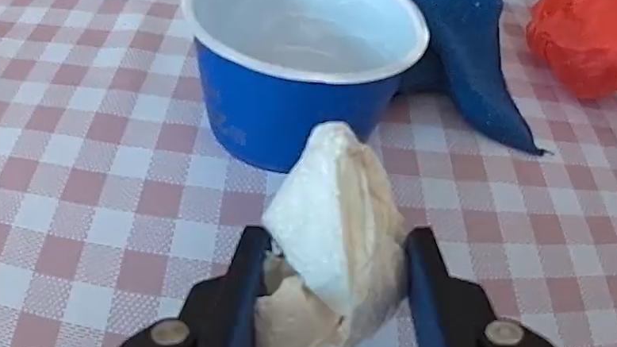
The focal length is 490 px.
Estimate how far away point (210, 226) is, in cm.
15.4
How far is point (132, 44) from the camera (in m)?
0.213
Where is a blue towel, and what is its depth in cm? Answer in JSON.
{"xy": [460, 8], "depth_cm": 20.5}
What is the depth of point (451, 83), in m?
0.201
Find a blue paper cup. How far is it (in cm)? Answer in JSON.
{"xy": [301, 40], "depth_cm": 20.1}
